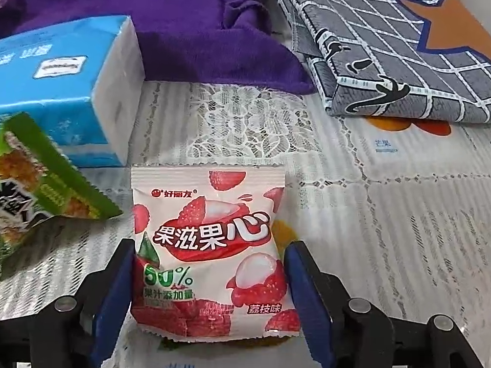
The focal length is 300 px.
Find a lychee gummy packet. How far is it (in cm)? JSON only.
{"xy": [207, 267], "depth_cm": 10.1}
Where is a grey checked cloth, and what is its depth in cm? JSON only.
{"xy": [384, 40], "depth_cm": 19.9}
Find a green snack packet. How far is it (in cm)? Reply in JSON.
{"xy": [31, 183], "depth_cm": 10.2}
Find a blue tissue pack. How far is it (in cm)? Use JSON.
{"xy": [74, 75], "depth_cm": 12.5}
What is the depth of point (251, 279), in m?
0.100
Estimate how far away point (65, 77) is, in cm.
12.5
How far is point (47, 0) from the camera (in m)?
0.328
